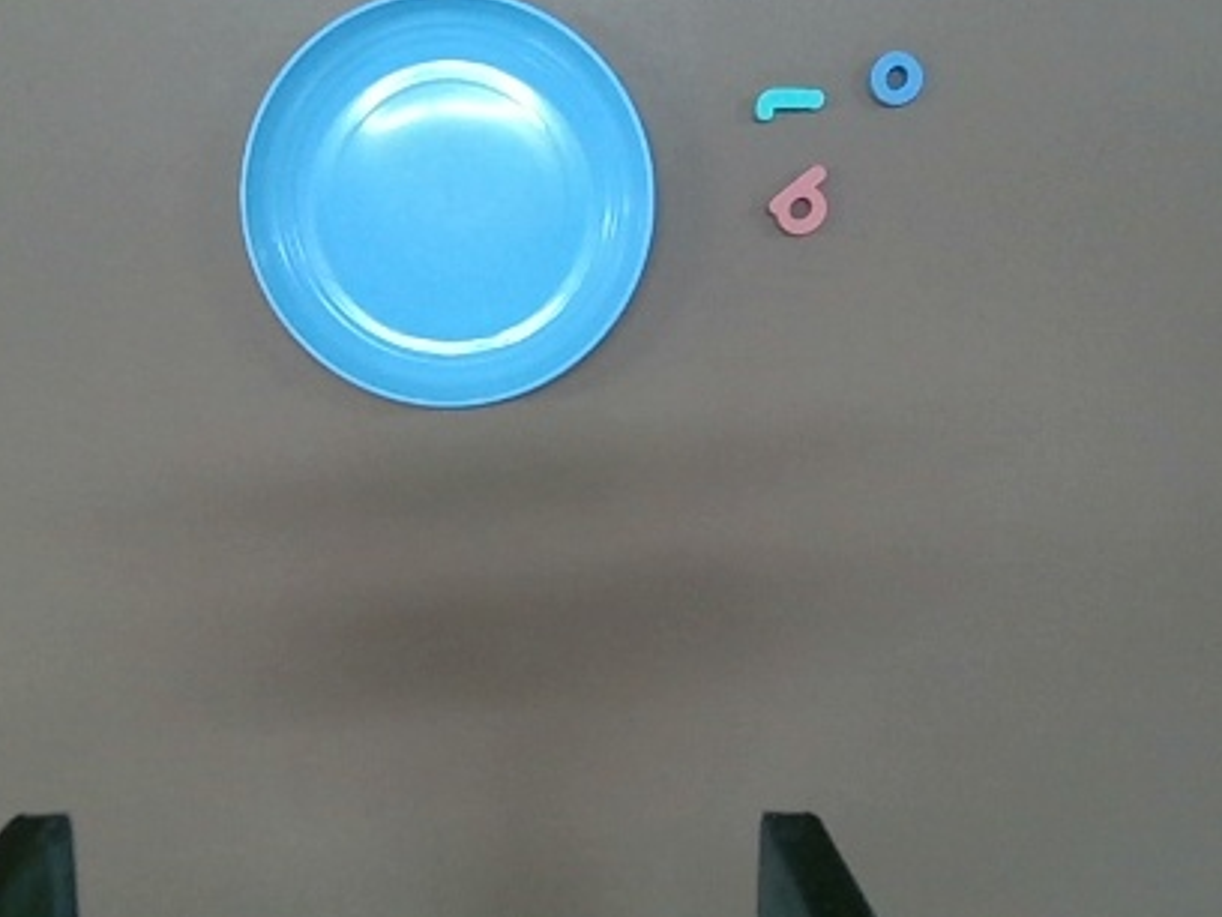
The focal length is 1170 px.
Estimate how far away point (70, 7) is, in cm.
56.3
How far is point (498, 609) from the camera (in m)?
0.62
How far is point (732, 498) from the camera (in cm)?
60.3
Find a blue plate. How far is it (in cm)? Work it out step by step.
Pixel: (447, 160)
Opposite edges: (354, 10), (541, 386)
Size in the image = √((541 − 354)² + (386 − 10)²) = 420 px
Physical size ≈ 19.9 cm
Depth = focal length × physical size / size in the image = 1170 × 19.9 / 420 = 55.4 cm
